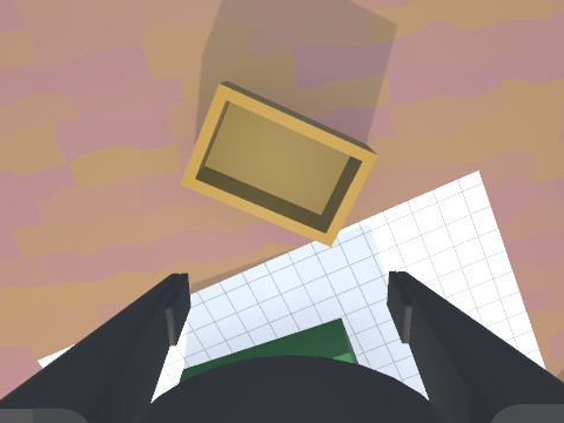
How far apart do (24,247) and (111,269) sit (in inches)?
2.28

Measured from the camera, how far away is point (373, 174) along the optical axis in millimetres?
290

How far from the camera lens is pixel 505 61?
269mm

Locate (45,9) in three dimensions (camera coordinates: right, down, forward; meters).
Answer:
(-0.134, -0.114, 0.260)

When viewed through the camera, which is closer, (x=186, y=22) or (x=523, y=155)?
(x=186, y=22)

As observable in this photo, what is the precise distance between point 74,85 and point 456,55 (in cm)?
22.7

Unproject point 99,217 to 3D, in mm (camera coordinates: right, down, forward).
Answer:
(-119, 4, 298)

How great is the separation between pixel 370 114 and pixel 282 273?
0.119 metres

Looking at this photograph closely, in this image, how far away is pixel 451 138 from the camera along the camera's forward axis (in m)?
0.283

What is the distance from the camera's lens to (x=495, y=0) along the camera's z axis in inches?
10.18

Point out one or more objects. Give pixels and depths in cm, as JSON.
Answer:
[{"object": "tray", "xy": [277, 163], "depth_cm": 28.4}]

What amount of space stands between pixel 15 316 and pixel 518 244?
13.74 inches

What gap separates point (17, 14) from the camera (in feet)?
0.855

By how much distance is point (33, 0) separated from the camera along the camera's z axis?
0.847 ft

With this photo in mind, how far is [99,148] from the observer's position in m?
0.284

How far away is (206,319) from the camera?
1.054 feet
